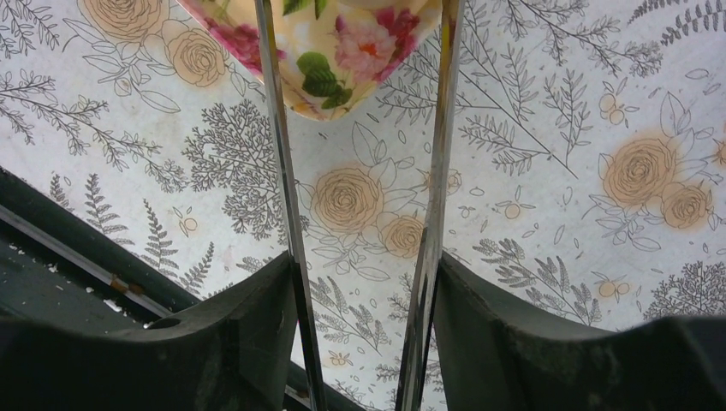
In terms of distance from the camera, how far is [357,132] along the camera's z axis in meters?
0.200

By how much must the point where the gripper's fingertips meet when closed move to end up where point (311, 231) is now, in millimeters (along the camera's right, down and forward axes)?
(-31, -6, 67)

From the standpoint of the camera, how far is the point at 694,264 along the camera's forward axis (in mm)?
236

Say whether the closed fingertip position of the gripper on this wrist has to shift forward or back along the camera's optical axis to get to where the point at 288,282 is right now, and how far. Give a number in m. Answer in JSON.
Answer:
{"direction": "back", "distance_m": 0.025}

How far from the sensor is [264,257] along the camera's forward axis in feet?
0.723

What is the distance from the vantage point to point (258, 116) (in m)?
0.194

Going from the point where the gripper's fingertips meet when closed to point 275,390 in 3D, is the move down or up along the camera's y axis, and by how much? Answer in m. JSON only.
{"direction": "down", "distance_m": 0.034}

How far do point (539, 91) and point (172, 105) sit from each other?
19.4cm

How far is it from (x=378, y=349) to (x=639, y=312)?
0.177 meters

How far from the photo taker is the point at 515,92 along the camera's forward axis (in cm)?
19.7

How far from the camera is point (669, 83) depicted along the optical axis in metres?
0.199

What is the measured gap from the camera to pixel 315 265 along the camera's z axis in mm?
224

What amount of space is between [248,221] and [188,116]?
2.53 inches

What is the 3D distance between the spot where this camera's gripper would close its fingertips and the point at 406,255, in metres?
0.079

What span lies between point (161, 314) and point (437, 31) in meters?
0.235

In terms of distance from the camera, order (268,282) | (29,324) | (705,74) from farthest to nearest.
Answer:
(705,74) → (268,282) → (29,324)

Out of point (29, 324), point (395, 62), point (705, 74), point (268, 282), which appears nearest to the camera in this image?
point (29, 324)

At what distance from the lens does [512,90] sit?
0.645 ft

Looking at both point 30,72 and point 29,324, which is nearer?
point 29,324

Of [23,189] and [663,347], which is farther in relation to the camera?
[23,189]

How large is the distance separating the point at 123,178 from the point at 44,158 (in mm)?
41

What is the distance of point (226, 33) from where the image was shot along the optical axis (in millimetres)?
170

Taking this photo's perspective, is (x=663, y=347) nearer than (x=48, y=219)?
Yes

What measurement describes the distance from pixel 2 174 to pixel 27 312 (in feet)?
0.284

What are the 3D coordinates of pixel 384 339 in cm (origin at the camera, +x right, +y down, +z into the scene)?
(1.2, 8.5, 24.3)

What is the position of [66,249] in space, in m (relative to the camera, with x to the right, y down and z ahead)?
(-0.178, 0.024, 0.217)

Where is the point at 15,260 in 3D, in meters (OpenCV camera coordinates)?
(-0.204, 0.030, 0.213)
